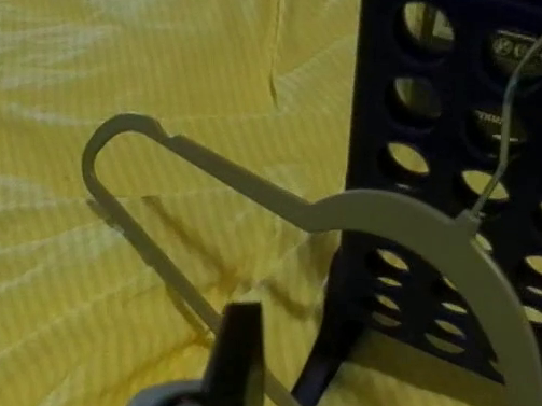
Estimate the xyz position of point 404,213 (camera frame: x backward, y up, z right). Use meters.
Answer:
(-0.300, -0.004, 0.052)

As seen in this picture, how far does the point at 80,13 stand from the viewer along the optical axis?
632 mm

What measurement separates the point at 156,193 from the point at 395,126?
193 mm

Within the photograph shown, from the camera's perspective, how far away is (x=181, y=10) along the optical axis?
0.625 metres

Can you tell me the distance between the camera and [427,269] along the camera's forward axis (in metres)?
0.355

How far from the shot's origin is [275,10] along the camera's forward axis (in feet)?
2.092

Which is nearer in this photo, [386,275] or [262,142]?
[386,275]

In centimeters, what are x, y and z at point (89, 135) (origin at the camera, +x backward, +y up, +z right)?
(-51.4, 4.3, -11.4)

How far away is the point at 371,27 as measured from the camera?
0.970 feet

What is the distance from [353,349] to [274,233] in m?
0.078

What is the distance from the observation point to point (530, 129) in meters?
0.290

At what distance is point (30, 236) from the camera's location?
45.9cm

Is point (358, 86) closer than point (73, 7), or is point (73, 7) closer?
point (358, 86)

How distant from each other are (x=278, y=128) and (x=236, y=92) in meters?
0.078

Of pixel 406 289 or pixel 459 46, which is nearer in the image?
pixel 459 46

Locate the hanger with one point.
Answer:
[495,301]

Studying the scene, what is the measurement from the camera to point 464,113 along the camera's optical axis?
29.8 centimetres

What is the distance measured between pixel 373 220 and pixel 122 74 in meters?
0.312
